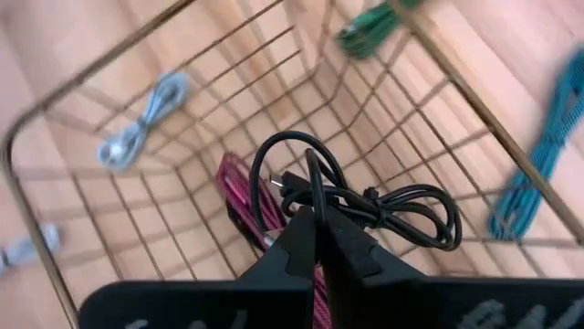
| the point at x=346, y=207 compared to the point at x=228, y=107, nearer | The point at x=346, y=207. |
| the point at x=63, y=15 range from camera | 0.319 m. |
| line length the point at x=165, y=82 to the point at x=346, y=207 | 0.227 m. |
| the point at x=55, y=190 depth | 0.297 m. |
